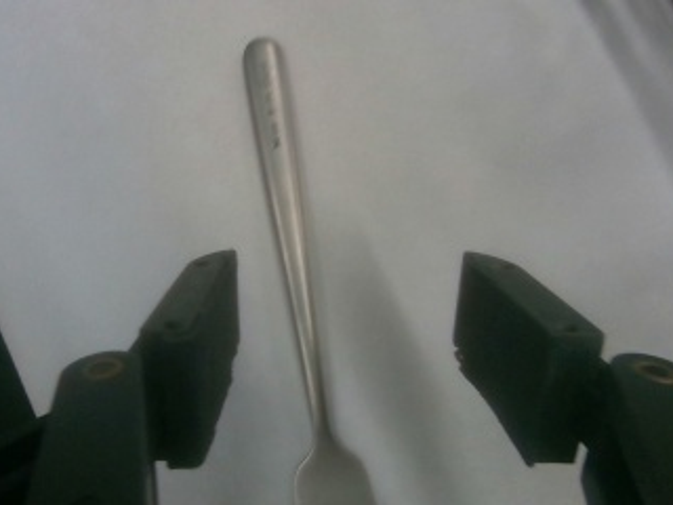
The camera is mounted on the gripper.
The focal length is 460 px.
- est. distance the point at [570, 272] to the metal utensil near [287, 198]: 0.09 m
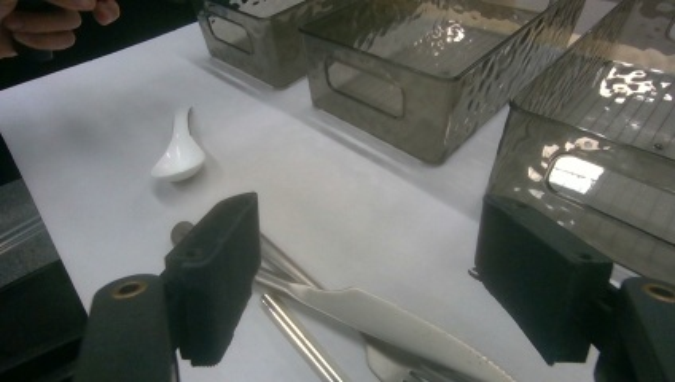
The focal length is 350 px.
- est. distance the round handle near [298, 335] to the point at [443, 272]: 0.09 m
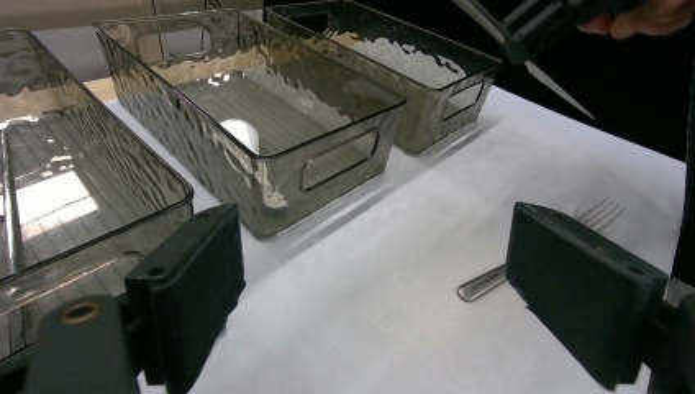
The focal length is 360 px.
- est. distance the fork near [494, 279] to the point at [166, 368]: 0.25 m
